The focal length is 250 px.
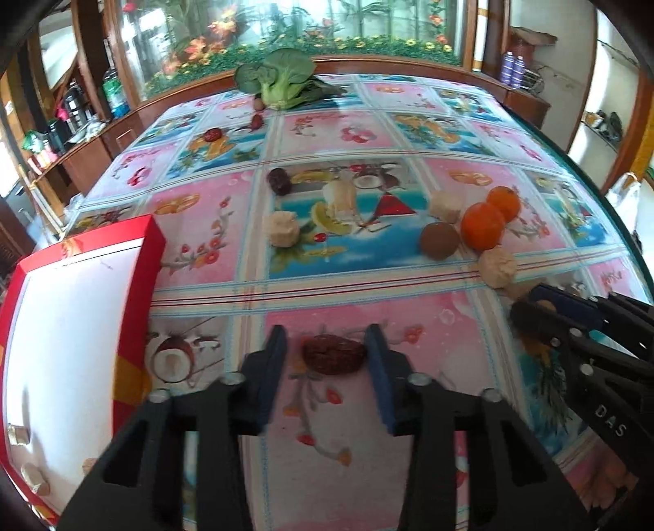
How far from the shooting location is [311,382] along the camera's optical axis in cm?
11.5

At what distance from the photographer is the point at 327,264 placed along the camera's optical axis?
0.510ft

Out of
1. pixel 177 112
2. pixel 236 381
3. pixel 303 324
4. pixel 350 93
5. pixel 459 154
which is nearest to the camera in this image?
pixel 236 381

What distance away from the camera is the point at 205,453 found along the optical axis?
0.148 feet

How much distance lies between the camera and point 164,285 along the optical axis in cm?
15.3

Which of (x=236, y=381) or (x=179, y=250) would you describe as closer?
(x=236, y=381)

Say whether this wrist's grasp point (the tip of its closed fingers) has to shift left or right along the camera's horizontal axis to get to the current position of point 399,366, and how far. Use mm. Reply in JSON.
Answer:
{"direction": "right", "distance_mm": 29}

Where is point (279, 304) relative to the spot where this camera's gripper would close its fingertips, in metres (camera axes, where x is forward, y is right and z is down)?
(0.010, -0.025, -0.015)

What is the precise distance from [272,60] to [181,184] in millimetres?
236

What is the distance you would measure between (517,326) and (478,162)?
0.650 feet

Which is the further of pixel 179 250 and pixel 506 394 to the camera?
pixel 179 250

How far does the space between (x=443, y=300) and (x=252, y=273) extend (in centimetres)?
11.8

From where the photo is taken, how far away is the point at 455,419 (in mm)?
61

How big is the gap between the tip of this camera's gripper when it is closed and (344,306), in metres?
0.02

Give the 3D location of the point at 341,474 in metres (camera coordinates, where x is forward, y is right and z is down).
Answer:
(0.086, 0.008, 0.094)

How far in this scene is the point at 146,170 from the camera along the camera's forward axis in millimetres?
261

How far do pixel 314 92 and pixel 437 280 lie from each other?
1.087ft

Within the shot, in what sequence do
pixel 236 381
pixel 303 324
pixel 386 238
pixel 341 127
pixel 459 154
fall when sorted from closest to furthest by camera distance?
pixel 236 381 → pixel 303 324 → pixel 386 238 → pixel 459 154 → pixel 341 127

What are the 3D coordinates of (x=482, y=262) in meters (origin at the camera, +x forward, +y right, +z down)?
(0.140, 0.102, -0.004)

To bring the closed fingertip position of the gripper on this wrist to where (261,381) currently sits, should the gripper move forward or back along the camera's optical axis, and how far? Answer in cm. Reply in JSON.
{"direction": "back", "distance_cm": 5.0}

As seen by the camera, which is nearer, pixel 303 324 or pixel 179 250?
pixel 303 324

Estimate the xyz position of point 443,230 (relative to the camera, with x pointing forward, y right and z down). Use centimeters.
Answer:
(14.2, 7.4, -2.4)

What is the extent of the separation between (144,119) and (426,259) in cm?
148.7

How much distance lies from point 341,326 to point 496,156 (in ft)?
0.96

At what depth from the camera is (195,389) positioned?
112 millimetres

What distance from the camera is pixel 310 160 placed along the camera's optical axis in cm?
22.7

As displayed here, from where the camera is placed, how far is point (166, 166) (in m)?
0.26
